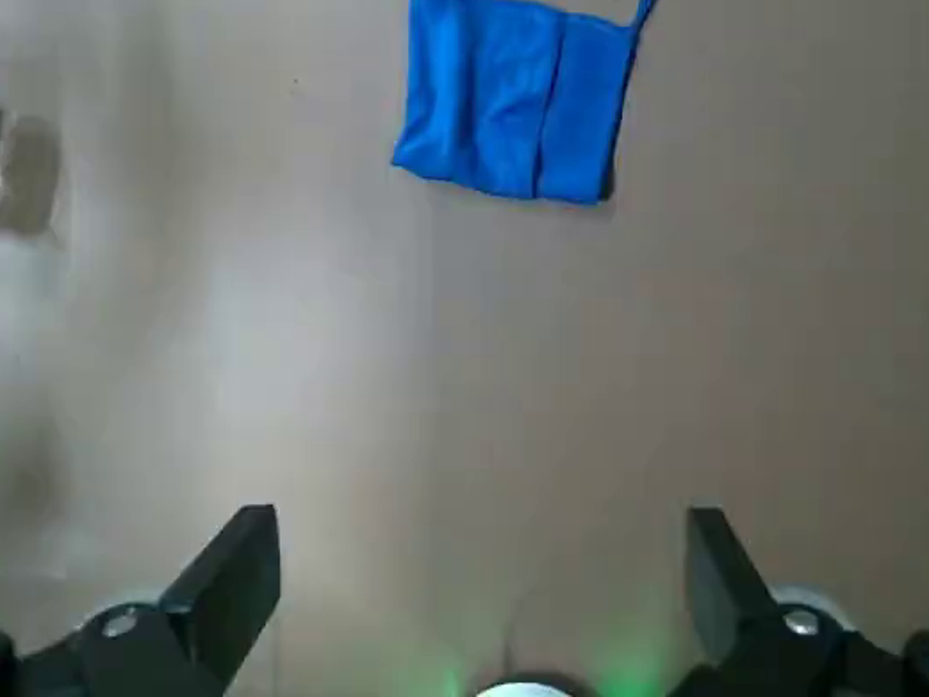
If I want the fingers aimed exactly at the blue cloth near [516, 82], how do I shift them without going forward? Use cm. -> right: 0 cm, up: 16 cm
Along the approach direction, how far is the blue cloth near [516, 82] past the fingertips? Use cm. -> 41 cm
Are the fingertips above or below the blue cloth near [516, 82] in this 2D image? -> below
